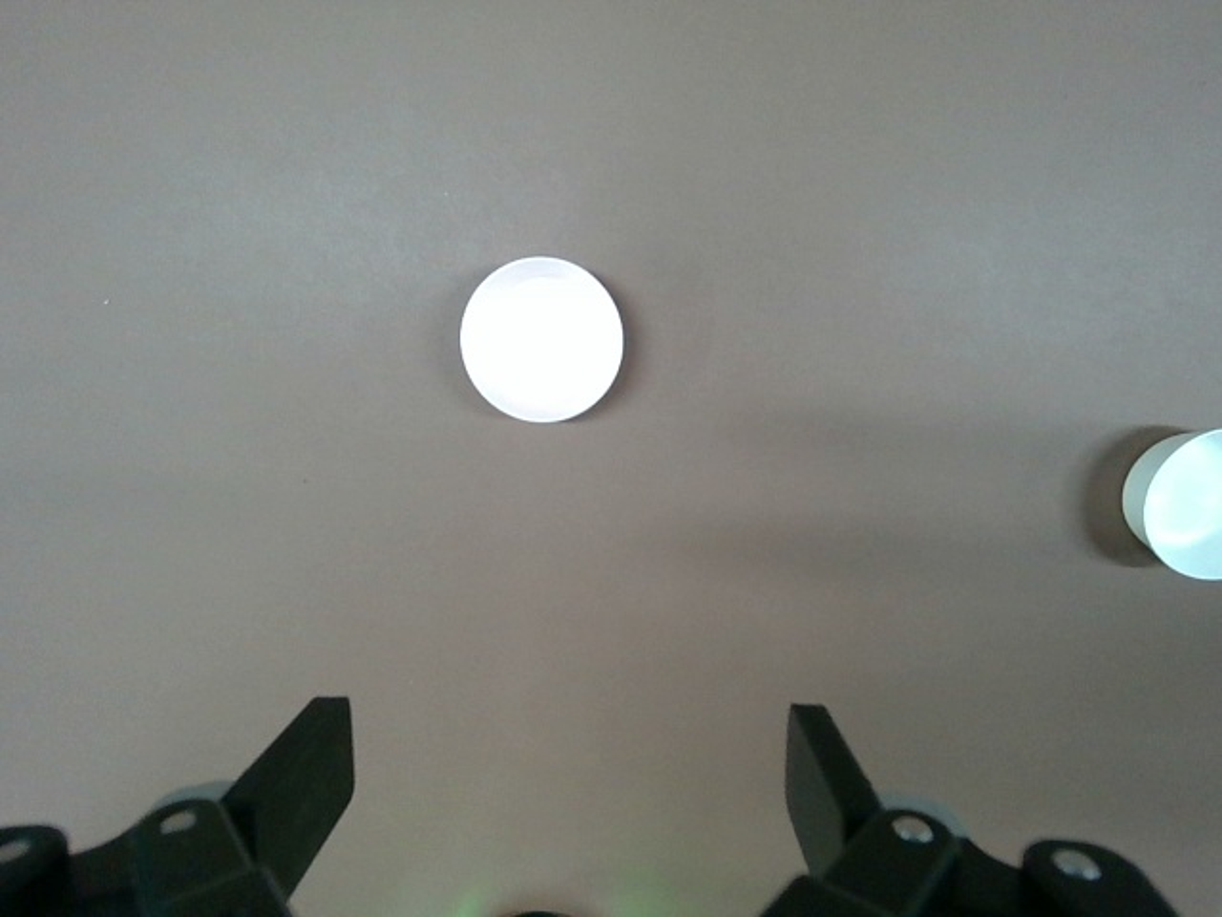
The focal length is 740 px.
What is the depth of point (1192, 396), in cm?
58.3
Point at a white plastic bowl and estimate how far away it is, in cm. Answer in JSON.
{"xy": [1173, 486], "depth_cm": 55.0}
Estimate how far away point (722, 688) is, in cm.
63.4
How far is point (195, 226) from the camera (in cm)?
56.9
